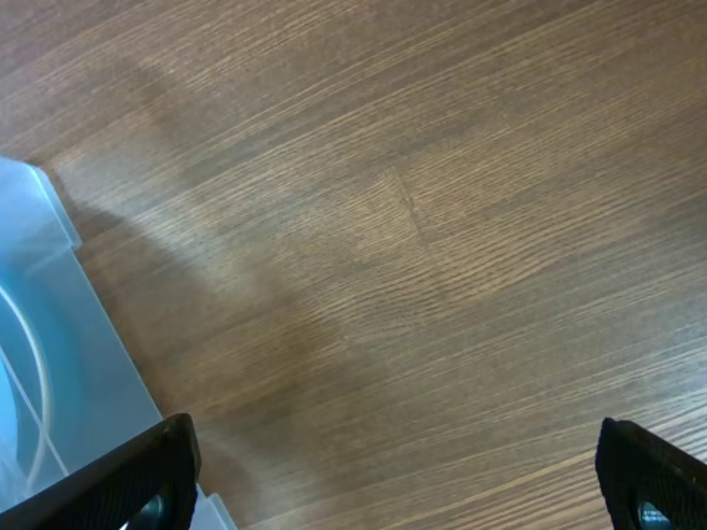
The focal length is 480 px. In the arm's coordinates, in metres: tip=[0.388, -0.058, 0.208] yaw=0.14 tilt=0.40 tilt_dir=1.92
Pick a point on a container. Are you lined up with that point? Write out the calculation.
Container: at (46, 395)
Going straight down, the gripper lands at: (440, 303)
Gap right in the picture ≈ -0.222 m
Gap up in the picture ≈ -0.048 m
Picture right, in the arm's axes = (cos(yaw), sin(yaw)) = (cos(0.14), sin(0.14)) = (0.990, 0.140)
Picture up, in the arm's axes = (-sin(yaw), cos(yaw)) = (-0.140, 0.990)
Move = gap right * picture right + gap up * picture up = -0.222 * (0.990, 0.140) + (-0.048) * (-0.140, 0.990) = (-0.213, -0.079) m
Goal = tip + move = (0.388, -0.058) + (-0.213, -0.079) = (0.175, -0.137) m
Distance to move = sqrt((-0.213)^2 + (-0.079)^2) = 0.227 m
Lined up (within 0.02 m)? 0.227 >= 0.02, so no
